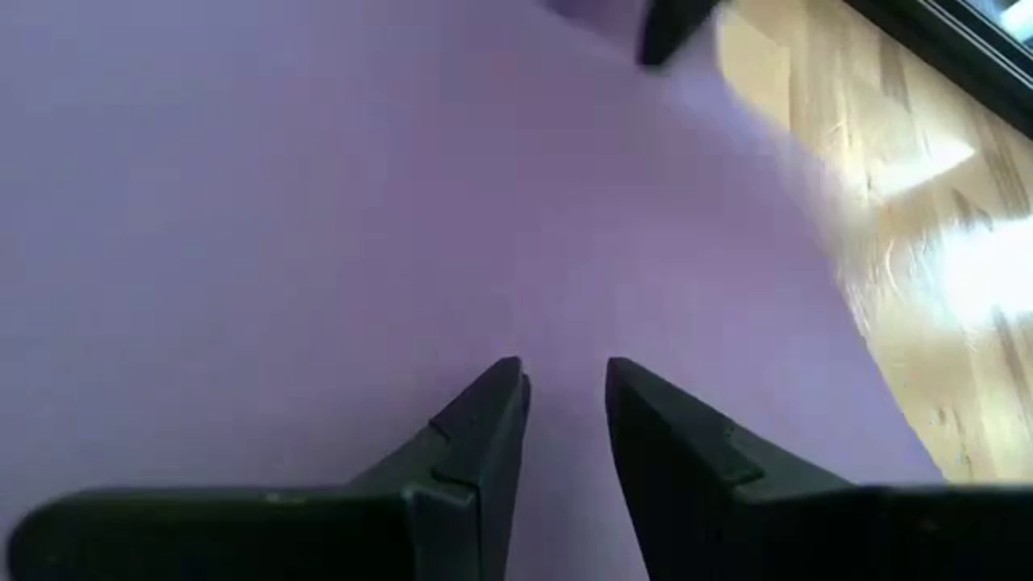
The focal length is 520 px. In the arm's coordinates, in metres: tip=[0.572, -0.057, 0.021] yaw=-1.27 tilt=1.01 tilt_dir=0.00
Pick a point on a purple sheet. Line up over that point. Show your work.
Purple sheet: pixel (349, 196)
Spot straight below the gripper: (545, 403)
Error right in the image ≈ -0.051 m
Error up in the image ≈ 0.039 m
Image right, in the arm's axes = (cos(yaw), sin(yaw)) = (cos(-1.27), sin(-1.27)) = (0.296, -0.955)
Image up, in the arm's axes = (-sin(yaw), cos(yaw)) = (0.955, 0.296)
Move = error right × image right + error up × image up = -0.051 × (0.296, -0.955) + 0.039 × (0.955, 0.296) = (0.022, 0.060) m
Goal = tip + move = (0.572, -0.057) + (0.022, 0.060) = (0.594, 0.003) m
Length of the move = √(0.022² + 0.060²) = 0.064 m
Lined up before moving (within 0.02 m)? 0.064 ≥ 0.02, so no
